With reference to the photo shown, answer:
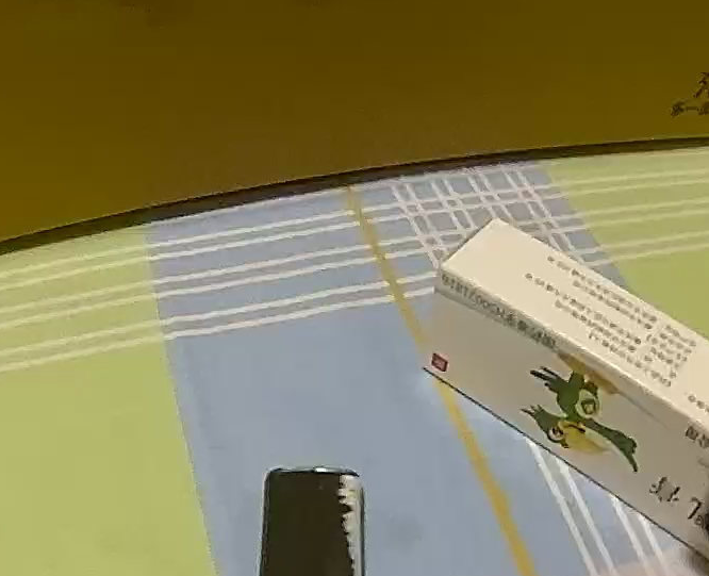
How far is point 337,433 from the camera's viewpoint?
0.658 feet

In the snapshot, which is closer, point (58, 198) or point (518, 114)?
point (58, 198)

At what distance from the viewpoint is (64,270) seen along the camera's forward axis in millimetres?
237

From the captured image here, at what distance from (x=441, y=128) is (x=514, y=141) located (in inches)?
1.24

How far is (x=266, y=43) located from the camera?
221mm

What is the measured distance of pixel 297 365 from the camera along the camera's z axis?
21.6cm

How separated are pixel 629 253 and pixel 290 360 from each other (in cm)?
12.3

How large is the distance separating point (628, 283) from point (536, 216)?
40 mm

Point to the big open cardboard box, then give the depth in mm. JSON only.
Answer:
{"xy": [310, 45], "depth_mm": 226}

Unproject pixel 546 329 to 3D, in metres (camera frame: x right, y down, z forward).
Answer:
(0.044, 0.009, 0.179)

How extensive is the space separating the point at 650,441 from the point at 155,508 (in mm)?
119

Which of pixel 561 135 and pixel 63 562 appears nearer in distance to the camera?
pixel 63 562

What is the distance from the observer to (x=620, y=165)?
0.293 meters

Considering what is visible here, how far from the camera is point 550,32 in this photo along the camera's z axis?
24.8 cm

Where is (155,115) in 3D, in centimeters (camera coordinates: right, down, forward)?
(-5.7, -5.2, 22.7)

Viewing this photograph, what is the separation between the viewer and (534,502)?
0.189 metres

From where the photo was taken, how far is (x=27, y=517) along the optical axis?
0.580 feet

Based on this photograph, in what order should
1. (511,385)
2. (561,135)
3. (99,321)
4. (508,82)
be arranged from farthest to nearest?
(561,135) → (508,82) → (99,321) → (511,385)
